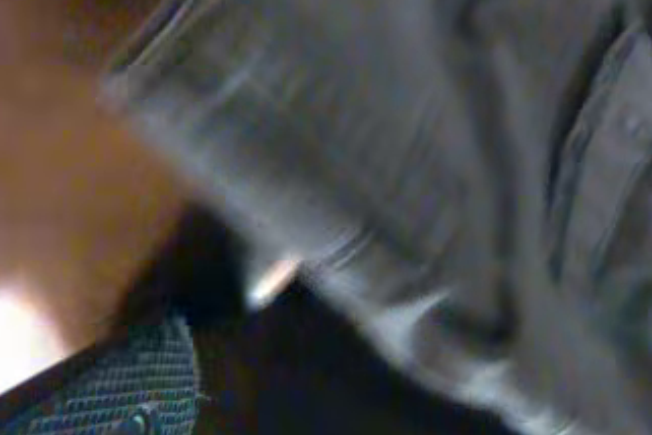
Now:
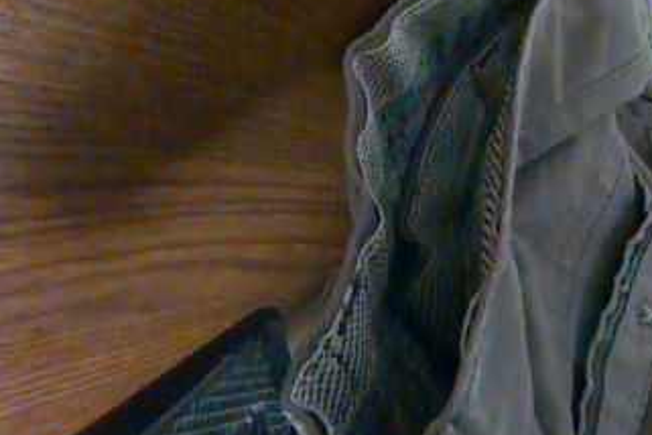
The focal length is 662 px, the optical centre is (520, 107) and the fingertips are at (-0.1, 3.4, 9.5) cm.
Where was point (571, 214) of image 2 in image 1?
[549, 17]
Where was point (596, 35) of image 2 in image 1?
out of view
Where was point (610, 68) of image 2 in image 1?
out of view
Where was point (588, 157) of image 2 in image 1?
out of view
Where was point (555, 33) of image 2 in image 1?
out of view
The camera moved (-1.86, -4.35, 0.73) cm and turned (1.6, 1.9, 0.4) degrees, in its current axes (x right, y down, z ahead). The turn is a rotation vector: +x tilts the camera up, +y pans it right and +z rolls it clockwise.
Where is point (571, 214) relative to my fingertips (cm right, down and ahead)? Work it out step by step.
Same point in image 1: (549, 17)
Lens distortion: small
With the camera's turn undone = (549, 17) rotated by (-1.6, -1.9, -0.4) degrees = (526, 36)
Disparity in y = 36 - 214 = -178 px
Pixels from centre = 36 - 107 = -71 px
Depth = (focal length * move down - pixels from centre * move ahead) / disparity = (662 * (-4.35) - (-71) * 0.73) / (-178) = (-2879.7 - (-51.83)) / (-178) = -2827.87 / (-178) = 15.9 cm
Right of the camera = (x - centre x) * depth / focal length = (571 - 520) * 15.9 / 662 = 1.2 cm
Down from the camera = (y - centre y) * depth / focal length = (214 - 107) * 15.9 / 662 = 2.6 cm
Offset = (right, down, depth) - fingertips = (1.2, 2.6, 15.9) - (-0.1, 3.4, 9.5) = (1.3, -0.8, 6.4) cm
Would the fingertips close on that exact spot? no
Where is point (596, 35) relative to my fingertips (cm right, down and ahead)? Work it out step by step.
Same point in image 1: out of view, so can't triangulate
Depth ~ 16.5 cm
Right of the camera = (x - centre x) * depth / focal length = (596 - 520) * 16.5 / 662 = 1.9 cm
Down from the camera = (y - centre y) * depth / focal length = (35 - 107) * 16.5 / 662 = -1.8 cm
Offset = (right, down, depth) - fingertips = (1.9, -1.8, 16.5) - (-0.1, 3.4, 9.5) = (2.0, -5.2, 7.0) cm
Would the fingertips close on that exact spot? no
